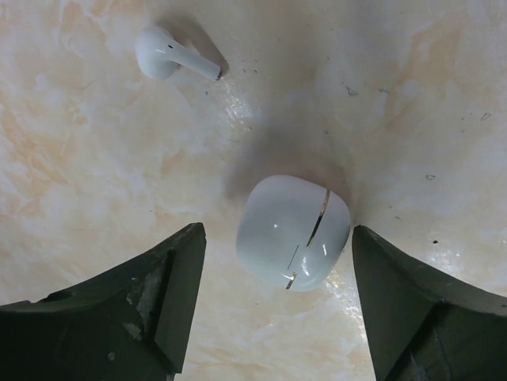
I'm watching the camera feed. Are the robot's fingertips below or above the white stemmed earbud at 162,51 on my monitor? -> below
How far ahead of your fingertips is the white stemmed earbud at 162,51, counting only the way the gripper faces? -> 3.3 centimetres
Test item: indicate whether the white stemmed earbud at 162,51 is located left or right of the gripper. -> left
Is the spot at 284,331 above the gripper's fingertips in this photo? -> no
